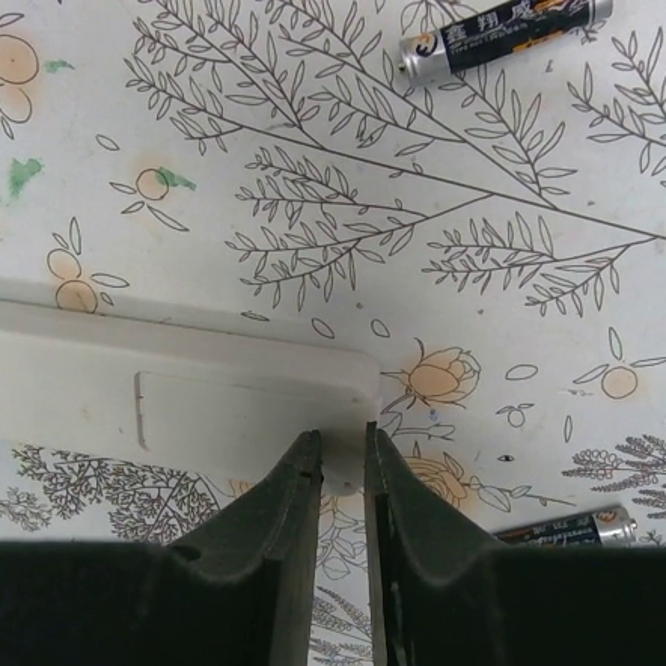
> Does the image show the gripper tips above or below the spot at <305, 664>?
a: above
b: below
a: above
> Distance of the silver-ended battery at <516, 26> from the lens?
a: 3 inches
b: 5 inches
b: 5 inches
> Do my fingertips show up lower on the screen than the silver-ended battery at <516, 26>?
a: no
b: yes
b: yes
